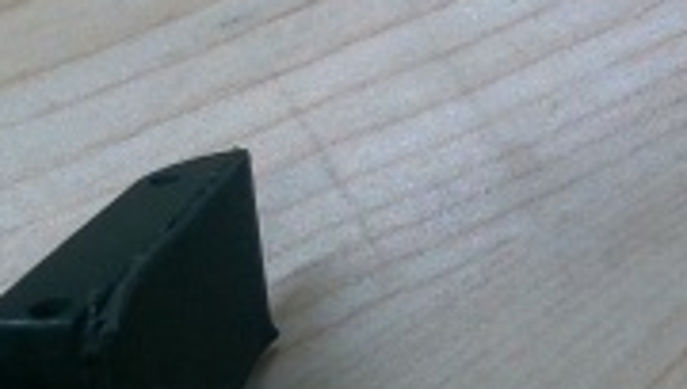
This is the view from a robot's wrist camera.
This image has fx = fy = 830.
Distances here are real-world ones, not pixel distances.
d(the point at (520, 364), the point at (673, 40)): 5.6 centimeters
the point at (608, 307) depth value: 10.6 centimeters
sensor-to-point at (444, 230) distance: 11.5 centimeters
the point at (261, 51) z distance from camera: 13.1 centimeters
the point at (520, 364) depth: 10.5 centimeters
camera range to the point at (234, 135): 12.6 centimeters
